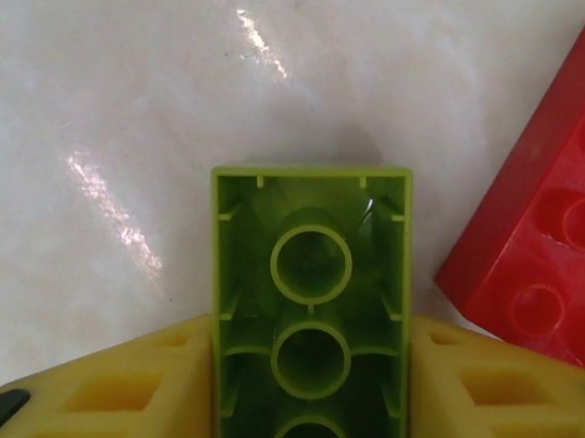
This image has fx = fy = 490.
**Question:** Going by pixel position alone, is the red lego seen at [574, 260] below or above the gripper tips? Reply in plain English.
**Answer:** In the picture, the red lego seen at [574, 260] is above the gripper tips.

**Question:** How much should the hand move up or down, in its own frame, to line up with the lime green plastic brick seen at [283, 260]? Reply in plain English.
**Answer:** Shift 0.019 meters up to line up.

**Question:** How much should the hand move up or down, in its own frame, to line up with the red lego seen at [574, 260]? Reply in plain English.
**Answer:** Shift 0.020 meters up to line up.

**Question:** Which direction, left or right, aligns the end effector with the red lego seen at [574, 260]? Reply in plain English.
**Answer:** Looks like right.

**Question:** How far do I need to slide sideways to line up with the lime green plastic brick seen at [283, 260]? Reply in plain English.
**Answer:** About 0.005 meters left, I think.

